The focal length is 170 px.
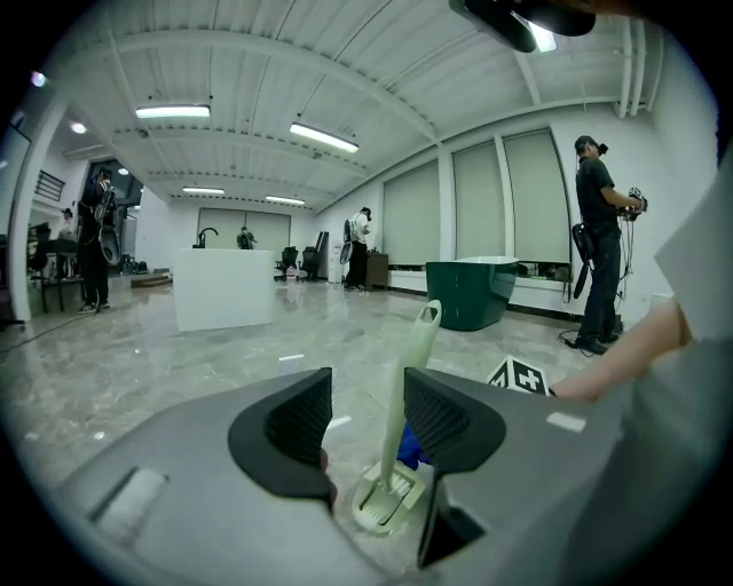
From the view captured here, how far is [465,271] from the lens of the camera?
105.8 centimetres

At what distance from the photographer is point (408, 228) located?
3.284 meters

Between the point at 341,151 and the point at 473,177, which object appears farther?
the point at 341,151

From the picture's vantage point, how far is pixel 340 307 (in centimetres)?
190.1

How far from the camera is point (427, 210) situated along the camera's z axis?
290.6 centimetres

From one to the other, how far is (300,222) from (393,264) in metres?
4.120

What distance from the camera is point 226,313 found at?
39.78 inches

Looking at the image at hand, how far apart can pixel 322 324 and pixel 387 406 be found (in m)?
0.900

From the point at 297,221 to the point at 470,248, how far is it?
5578 mm

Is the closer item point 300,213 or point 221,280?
point 221,280

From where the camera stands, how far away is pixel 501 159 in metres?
1.738

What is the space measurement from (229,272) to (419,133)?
3355mm

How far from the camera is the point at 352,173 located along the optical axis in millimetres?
3449

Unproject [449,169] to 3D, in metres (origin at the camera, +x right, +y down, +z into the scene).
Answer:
(1.312, -1.942, 2.355)

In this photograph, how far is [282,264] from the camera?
5093 mm

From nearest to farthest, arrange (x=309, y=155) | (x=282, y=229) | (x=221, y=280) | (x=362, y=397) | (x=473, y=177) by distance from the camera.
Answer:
(x=362, y=397) → (x=221, y=280) → (x=473, y=177) → (x=309, y=155) → (x=282, y=229)

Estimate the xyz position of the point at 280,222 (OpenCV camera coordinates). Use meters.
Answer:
(-3.114, -2.312, 5.457)

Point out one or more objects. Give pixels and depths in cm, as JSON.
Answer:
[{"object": "white counter", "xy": [222, 288], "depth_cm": 98.3}, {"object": "dark green tub", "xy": [472, 291], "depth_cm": 108.0}]
